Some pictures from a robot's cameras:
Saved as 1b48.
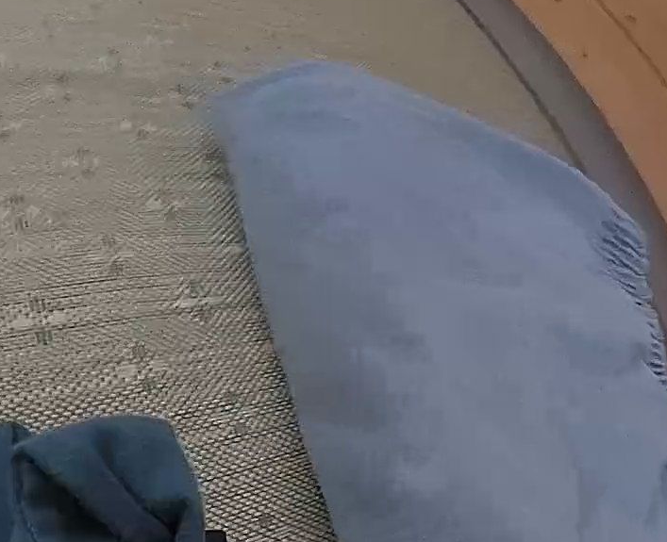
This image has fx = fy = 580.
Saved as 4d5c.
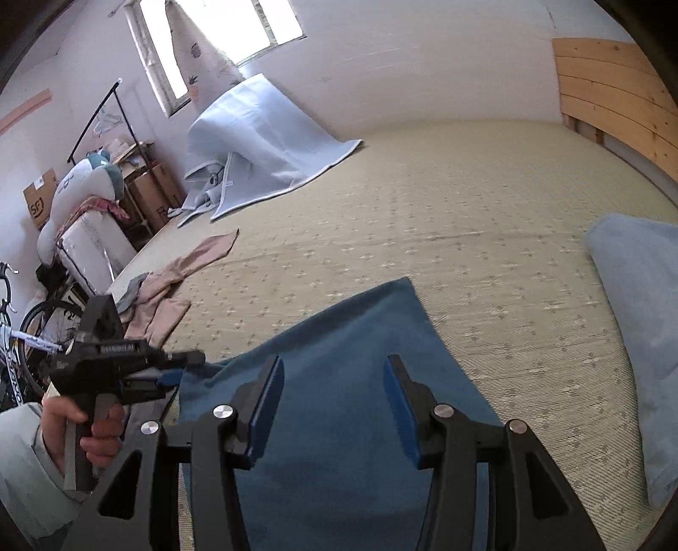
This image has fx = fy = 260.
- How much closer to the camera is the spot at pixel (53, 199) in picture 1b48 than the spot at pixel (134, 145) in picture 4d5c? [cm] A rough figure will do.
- 82cm.
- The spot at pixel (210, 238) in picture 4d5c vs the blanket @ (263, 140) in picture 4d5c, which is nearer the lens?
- The spot at pixel (210, 238) in picture 4d5c.
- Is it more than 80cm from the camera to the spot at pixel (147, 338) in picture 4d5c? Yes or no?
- No.
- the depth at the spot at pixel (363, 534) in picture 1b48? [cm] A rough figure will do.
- 18cm.
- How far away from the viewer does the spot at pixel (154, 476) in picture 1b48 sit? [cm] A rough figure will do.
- 10cm.
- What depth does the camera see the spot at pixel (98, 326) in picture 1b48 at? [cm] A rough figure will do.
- 19cm.
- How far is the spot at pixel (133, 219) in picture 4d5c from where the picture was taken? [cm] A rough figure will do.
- 117cm.
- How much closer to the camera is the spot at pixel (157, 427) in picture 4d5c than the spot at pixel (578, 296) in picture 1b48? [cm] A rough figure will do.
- 24cm.
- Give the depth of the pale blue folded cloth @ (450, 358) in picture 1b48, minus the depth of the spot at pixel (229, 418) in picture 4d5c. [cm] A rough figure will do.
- 14cm.
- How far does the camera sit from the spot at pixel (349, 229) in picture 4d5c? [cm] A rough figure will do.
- 42cm.
